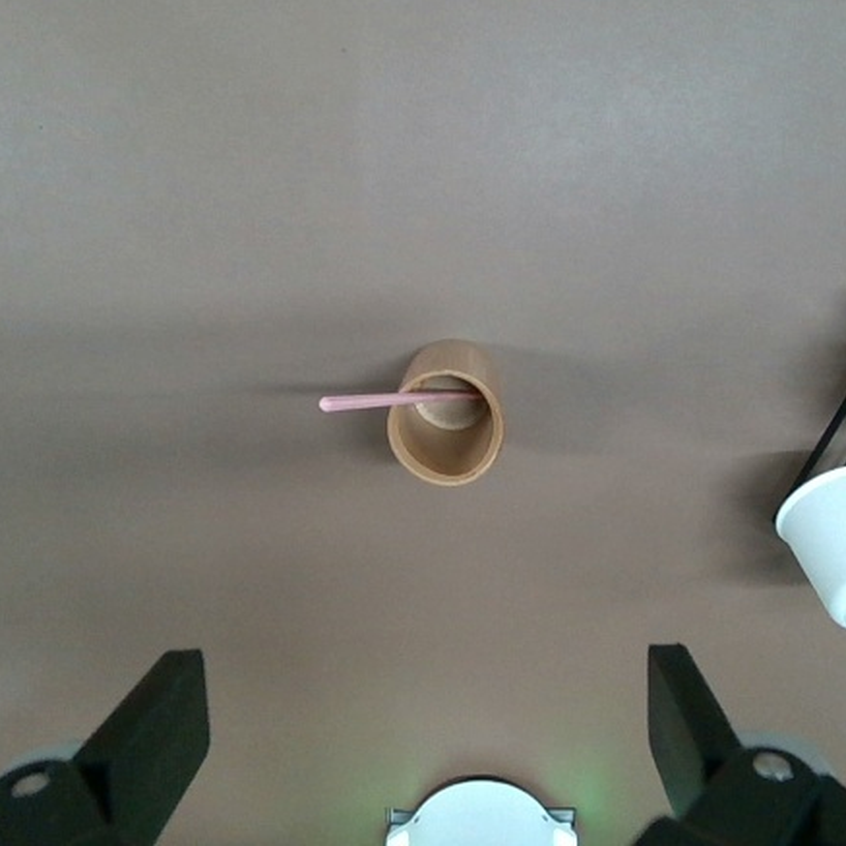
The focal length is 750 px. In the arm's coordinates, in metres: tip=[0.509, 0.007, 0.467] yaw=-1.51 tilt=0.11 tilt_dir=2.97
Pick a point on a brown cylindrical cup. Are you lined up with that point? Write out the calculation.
Brown cylindrical cup: pixel (448, 440)
Going straight down, the gripper lands at: (476, 328)
Gap right in the image ≈ -0.022 m
Gap up in the image ≈ -0.077 m
Image right, in the arm's axes = (cos(yaw), sin(yaw)) = (cos(-1.51), sin(-1.51)) = (0.061, -0.998)
Image up, in the arm's axes = (-sin(yaw), cos(yaw)) = (0.998, 0.061)
Move = gap right × image right + gap up × image up = -0.022 × (0.061, -0.998) + (-0.077) × (0.998, 0.061) = (-0.078, 0.017) m
Goal = tip + move = (0.509, 0.007) + (-0.078, 0.017) = (0.431, 0.024) m
Length of the move = √((-0.078)² + 0.017²) = 0.080 m
Lined up (within 0.02 m)? 0.080 ≥ 0.02, so no
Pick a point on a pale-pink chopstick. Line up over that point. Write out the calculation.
Pale-pink chopstick: pixel (405, 399)
Going straight down, the gripper lands at: (476, 328)
Gap right in the image ≈ -0.047 m
Gap up in the image ≈ -0.031 m
Image right, in the arm's axes = (cos(yaw), sin(yaw)) = (cos(-1.51), sin(-1.51)) = (0.061, -0.998)
Image up, in the arm's axes = (-sin(yaw), cos(yaw)) = (0.998, 0.061)
Move = gap right × image right + gap up × image up = -0.047 × (0.061, -0.998) + (-0.031) × (0.998, 0.061) = (-0.034, 0.045) m
Goal = tip + move = (0.509, 0.007) + (-0.034, 0.045) = (0.475, 0.052) m
Length of the move = √((-0.034)² + 0.045²) = 0.056 m
Lined up already (within 0.02 m)? 0.056 ≥ 0.02, so no
